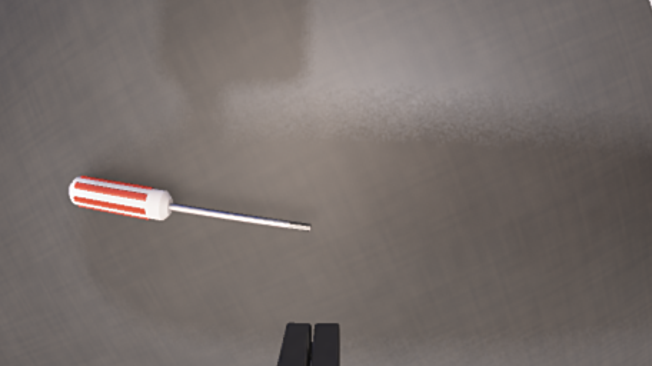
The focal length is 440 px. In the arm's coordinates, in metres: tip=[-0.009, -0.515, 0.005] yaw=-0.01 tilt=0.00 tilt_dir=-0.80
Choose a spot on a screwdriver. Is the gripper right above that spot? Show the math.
Screwdriver: at (152, 203)
Going straight down, the gripper lands at: (320, 271)
Error right in the image ~ -0.077 m
Error up in the image ~ 0.037 m
Image right, in the arm's axes = (cos(yaw), sin(yaw)) = (cos(-0.01), sin(-0.01)) = (1.000, -0.010)
Image up, in the arm's axes = (-sin(yaw), cos(yaw)) = (0.010, 1.000)
Move = error right * image right + error up * image up = -0.077 * (1.000, -0.010) + 0.037 * (0.010, 1.000) = (-0.077, 0.038) m
Target = tip + move = (-0.009, -0.515) + (-0.077, 0.038) = (-0.086, -0.477) m
Length of the move = sqrt((-0.077)**2 + 0.038**2) = 0.086 m
Lined up (within 0.02 m)? 0.086 >= 0.02, so no
